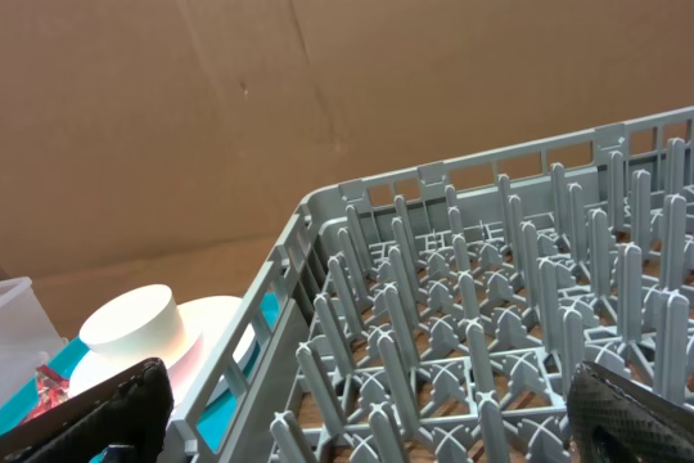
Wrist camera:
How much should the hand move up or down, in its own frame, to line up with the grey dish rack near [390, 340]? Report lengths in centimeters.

down: 9.0

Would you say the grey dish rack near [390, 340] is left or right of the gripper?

right

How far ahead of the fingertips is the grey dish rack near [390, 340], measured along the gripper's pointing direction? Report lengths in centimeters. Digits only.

12.5

